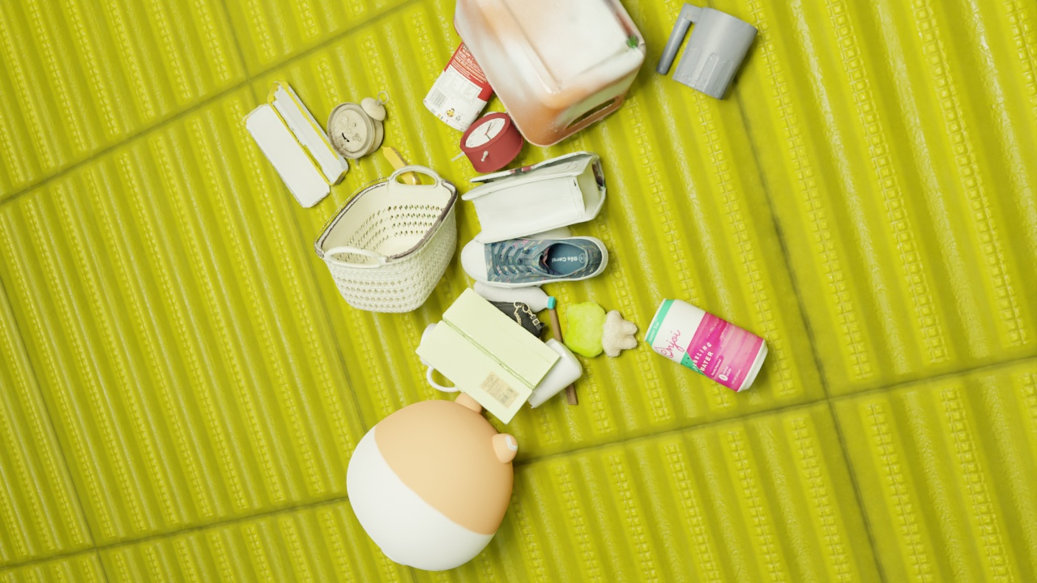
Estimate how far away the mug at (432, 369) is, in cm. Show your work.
Edges: (428, 323), (452, 393)
Real span ≈ 12.5 cm
Span in pixels = sqrt((452 - 428)^2 + (393 - 323)^2) = 74 px
Focal length ≈ 740 px
Depth = focal length * real span / span in pixels = 740 * 12.5 / 74 = 125.0 cm
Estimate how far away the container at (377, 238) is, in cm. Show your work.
Edges: (407, 165), (406, 312)
Real span ≈ 23.4 cm
Span in pixels = sqrt((407 - 406)^2 + (312 - 165)^2) = 147 px
Depth = focal length * real span / span in pixels = 740 * 23.4 / 147 = 117.8 cm
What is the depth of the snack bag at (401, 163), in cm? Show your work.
Edges: (384, 146), (415, 185)
Real span ≈ 8.5 cm
Span in pixels = sqrt((415 - 384)^2 + (185 - 146)^2) = 50 px
Depth = focal length * real span / span in pixels = 740 * 8.5 / 50 = 125.8 cm
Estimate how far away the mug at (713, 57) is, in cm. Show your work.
Edges: (724, 12), (691, 87)
Real span ≈ 11.7 cm
Span in pixels = sqrt((724 - 691)^2 + (87 - 12)^2) = 82 px
Depth = focal length * real span / span in pixels = 740 * 11.7 / 82 = 105.6 cm
